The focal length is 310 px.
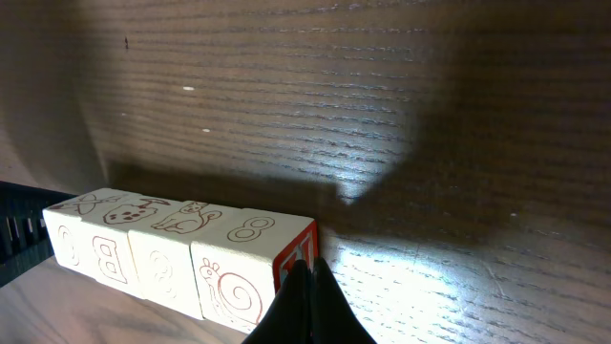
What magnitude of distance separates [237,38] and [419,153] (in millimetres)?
71

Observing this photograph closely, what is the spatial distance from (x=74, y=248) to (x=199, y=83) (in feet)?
0.274

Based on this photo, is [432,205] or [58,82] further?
[58,82]

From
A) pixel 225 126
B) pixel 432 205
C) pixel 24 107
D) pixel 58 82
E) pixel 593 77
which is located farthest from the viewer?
pixel 24 107

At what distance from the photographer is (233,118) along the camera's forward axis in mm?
115

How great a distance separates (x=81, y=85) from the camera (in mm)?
150

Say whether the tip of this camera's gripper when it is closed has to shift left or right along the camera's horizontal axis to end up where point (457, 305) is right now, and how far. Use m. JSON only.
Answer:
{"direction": "right", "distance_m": 0.048}

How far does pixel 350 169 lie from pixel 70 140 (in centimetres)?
15.6

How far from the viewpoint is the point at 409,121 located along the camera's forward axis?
0.089 meters

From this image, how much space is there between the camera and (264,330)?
5.7 centimetres

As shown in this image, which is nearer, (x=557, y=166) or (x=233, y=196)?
(x=557, y=166)

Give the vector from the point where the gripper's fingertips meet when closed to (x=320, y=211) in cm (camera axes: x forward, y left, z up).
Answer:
(1.4, -0.6, 2.0)

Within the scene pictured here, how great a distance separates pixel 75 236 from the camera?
0.121 m

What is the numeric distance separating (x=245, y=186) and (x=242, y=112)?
29mm

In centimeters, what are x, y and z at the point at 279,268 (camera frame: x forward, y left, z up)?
(8.9, 0.7, -2.8)

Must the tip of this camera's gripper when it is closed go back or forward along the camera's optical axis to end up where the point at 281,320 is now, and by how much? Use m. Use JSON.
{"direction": "back", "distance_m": 0.035}

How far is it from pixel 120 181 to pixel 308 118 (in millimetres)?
110

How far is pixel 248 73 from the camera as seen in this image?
0.108m

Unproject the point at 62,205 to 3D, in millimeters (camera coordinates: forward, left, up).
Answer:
(130, 102, -15)

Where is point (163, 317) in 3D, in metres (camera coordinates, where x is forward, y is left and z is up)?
(0.168, 0.076, -0.080)

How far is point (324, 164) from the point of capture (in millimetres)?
104

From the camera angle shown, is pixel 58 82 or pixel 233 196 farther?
pixel 58 82

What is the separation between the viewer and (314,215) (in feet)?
0.361

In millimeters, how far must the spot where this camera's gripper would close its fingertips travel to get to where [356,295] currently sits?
27

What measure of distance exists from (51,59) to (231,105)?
0.114 meters

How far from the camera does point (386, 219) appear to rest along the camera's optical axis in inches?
3.89

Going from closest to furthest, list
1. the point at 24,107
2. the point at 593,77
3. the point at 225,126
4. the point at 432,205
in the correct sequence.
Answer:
the point at 593,77 → the point at 432,205 → the point at 225,126 → the point at 24,107
